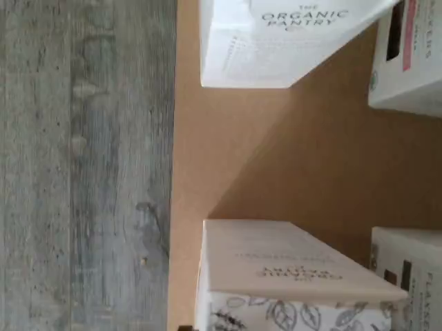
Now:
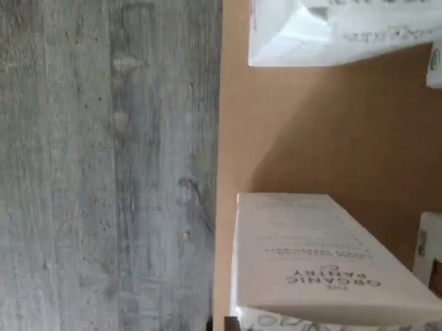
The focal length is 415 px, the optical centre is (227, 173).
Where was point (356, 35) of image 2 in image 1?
[275, 19]
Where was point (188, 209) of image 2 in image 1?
[145, 234]
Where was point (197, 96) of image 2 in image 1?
[156, 122]
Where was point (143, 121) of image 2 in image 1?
[101, 146]
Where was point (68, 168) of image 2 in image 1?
[23, 193]
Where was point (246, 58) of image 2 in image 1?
[198, 79]
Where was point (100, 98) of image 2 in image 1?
[58, 123]
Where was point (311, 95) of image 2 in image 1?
[261, 115]
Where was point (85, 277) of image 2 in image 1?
[35, 308]
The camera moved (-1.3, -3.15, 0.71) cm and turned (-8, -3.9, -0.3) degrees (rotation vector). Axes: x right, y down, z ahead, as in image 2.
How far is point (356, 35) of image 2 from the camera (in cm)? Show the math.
Match in image 1: (275, 19)
Lens distortion: small
With the camera's turn undone = (275, 19) rotated by (8, 3.9, 0.3) degrees = (309, -53)
Disparity in y = -53 - 35 = -88 px
Pixels from centre = -53 - 173 = -226 px
Depth = (focal length * move down - pixels from centre * move ahead) / disparity = (415 * (-3.15) - (-226) * 0.71) / (-88) = (-1307.25 - (-160.46)) / (-88) = -1146.79 / (-88) = 13.0 cm
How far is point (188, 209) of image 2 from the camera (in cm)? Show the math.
Match in image 1: (145, 234)
Lens distortion: small
With the camera's turn undone = (145, 234) rotated by (8, 3.9, 0.3) degrees = (175, 175)
Disparity in y = 175 - 209 = -34 px
Pixels from centre = 175 - 173 = 2 px
Depth = (focal length * move down - pixels from centre * move ahead) / disparity = (415 * (-3.15) - 2 * 0.71) / (-34) = (-1307.25 - 1.42) / (-34) = -1308.67 / (-34) = 38.5 cm
